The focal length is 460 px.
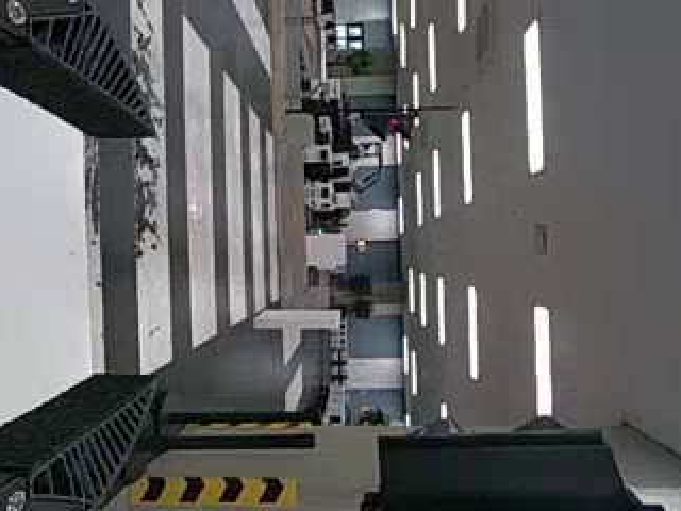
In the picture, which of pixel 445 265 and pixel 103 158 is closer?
pixel 103 158

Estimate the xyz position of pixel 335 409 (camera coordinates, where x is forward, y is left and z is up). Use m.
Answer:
(10.705, 0.137, -3.574)

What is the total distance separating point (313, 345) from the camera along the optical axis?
10.758 m

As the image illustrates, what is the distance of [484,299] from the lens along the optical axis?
584.7 centimetres

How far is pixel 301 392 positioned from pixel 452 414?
2652 mm

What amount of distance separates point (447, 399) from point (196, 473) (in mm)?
6593

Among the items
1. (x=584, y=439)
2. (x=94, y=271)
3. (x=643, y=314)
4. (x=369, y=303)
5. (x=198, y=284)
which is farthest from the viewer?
(x=369, y=303)

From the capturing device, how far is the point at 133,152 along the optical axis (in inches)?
90.43

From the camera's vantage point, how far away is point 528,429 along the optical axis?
1628 mm

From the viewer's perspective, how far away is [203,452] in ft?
8.092

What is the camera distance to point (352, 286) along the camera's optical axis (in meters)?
12.353

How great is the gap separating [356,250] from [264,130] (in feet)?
22.371

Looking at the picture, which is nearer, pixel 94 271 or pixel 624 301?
pixel 94 271

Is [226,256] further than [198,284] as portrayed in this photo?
Yes

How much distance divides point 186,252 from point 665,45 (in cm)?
292.0

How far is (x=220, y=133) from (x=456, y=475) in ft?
10.703

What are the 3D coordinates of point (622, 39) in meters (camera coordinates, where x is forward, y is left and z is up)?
(2.760, -1.651, 1.270)

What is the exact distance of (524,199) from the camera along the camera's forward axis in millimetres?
4389

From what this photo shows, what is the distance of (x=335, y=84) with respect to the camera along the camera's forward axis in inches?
356.31

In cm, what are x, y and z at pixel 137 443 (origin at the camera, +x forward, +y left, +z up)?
(215.1, 96.9, -89.8)

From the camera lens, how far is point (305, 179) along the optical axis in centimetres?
923.2

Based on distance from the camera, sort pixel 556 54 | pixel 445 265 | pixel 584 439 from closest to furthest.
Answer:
1. pixel 584 439
2. pixel 556 54
3. pixel 445 265

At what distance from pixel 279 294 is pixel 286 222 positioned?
1227mm
